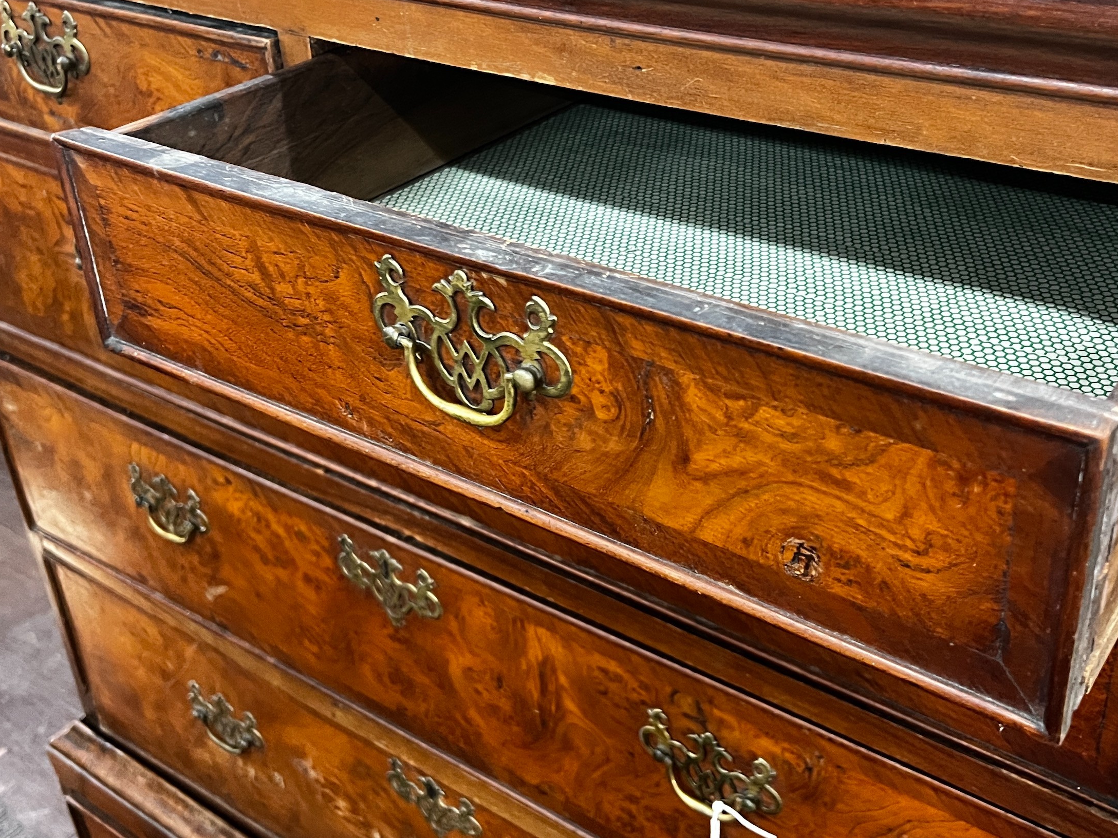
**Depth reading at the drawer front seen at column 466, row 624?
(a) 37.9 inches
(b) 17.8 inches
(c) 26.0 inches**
a

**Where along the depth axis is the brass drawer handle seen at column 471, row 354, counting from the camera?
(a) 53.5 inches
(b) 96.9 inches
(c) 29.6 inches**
c

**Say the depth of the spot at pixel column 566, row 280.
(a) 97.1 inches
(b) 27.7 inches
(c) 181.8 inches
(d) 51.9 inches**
b

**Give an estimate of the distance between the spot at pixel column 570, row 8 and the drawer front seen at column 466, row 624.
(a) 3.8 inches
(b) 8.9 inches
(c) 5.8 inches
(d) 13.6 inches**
d

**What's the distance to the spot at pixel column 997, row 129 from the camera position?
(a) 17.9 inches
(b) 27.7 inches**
b

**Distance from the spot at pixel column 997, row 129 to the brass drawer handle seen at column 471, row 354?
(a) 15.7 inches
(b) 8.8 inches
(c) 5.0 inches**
b

